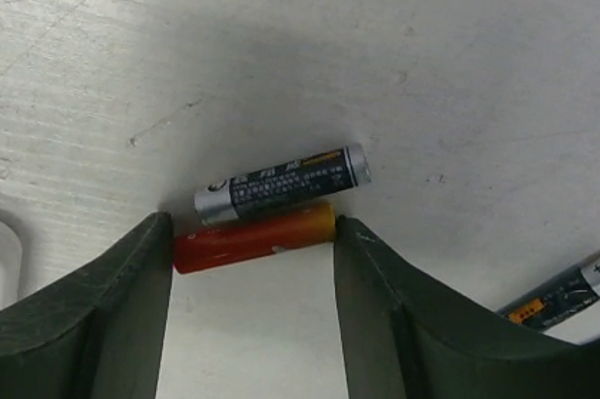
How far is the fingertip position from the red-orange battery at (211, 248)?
1.3 cm
